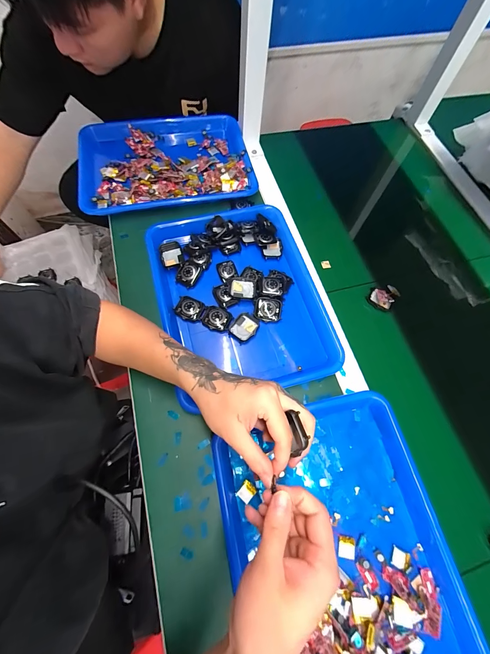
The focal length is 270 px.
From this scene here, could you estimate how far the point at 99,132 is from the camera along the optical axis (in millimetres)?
569

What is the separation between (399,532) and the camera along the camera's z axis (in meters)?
0.342

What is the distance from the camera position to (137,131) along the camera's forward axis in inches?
22.61

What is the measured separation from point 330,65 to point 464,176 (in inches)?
30.45

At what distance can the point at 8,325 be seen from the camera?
10.84 inches

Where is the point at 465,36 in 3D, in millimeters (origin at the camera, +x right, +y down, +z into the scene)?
(423, -556, 525)

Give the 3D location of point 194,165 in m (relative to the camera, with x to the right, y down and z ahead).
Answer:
(-0.104, -0.330, 0.562)

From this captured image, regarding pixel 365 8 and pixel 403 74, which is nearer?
pixel 365 8

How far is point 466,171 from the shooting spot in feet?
1.986

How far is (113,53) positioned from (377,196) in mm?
738

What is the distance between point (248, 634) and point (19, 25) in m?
0.972

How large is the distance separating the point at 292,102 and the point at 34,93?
0.952m

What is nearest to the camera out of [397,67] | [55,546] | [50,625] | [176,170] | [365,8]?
[50,625]

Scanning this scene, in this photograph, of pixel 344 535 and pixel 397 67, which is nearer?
pixel 344 535

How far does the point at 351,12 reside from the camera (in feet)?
3.078

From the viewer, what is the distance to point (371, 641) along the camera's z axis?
0.924 feet

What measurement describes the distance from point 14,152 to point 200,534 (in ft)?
2.854

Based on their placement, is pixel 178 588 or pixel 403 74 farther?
pixel 403 74

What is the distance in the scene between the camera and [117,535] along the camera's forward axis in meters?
0.370

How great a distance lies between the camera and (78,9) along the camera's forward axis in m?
0.375

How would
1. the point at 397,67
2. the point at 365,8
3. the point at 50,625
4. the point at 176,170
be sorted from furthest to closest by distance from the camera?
the point at 397,67
the point at 365,8
the point at 176,170
the point at 50,625

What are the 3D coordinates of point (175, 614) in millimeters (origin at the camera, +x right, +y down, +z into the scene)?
(-77, 318, 303)

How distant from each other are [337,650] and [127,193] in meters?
0.699
